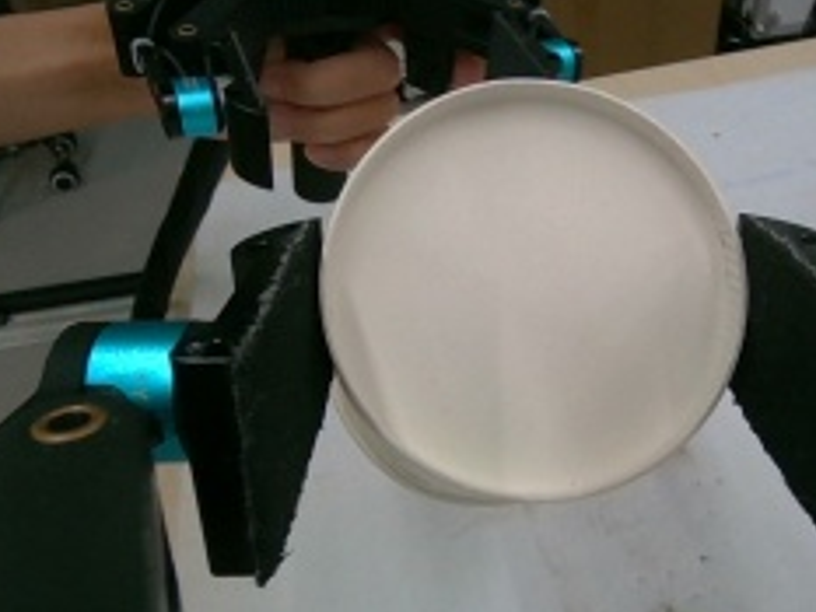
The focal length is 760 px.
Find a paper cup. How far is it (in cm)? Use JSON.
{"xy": [534, 281], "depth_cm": 9.9}
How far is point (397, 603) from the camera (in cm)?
27.7
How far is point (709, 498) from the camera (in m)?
0.30
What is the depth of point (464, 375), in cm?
9.7
